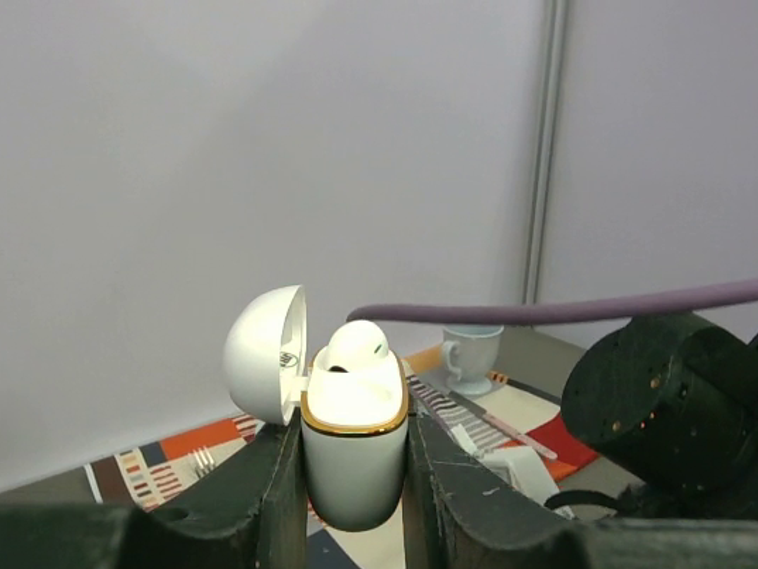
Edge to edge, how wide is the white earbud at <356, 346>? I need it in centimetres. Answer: Around 1.4 cm
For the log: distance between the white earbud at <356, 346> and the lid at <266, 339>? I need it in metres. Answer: Around 0.029 m
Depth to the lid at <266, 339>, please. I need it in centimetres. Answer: Around 10.4 cm
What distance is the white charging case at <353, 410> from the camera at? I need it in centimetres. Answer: Around 11.0 cm
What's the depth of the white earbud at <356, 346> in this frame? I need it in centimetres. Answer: Around 12.8 cm
